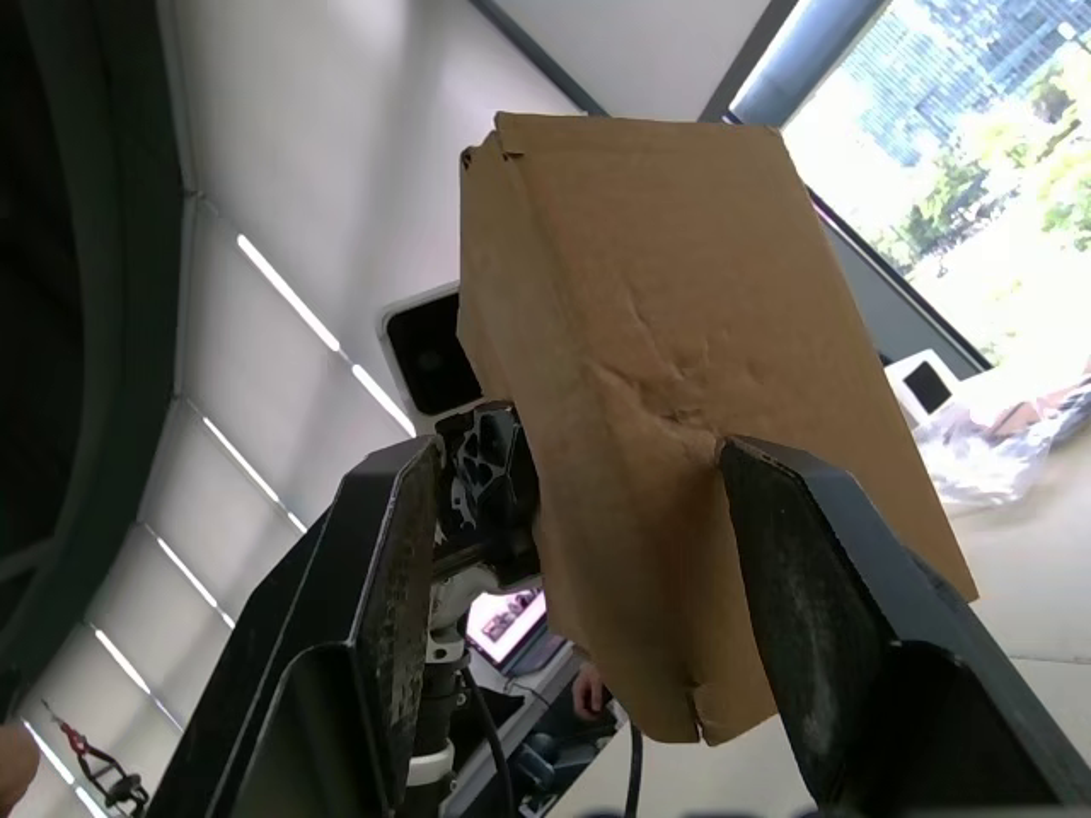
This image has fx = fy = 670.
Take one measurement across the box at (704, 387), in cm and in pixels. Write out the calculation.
Physical size ≈ 6.8 cm
Opposite edges: (535, 460), (862, 321)
Size in the image = sqrt((862 - 535)^2 + (460 - 321)^2) = 355 px
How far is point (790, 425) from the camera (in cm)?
11.2
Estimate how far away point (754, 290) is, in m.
0.118
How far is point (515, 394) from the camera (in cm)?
12.3
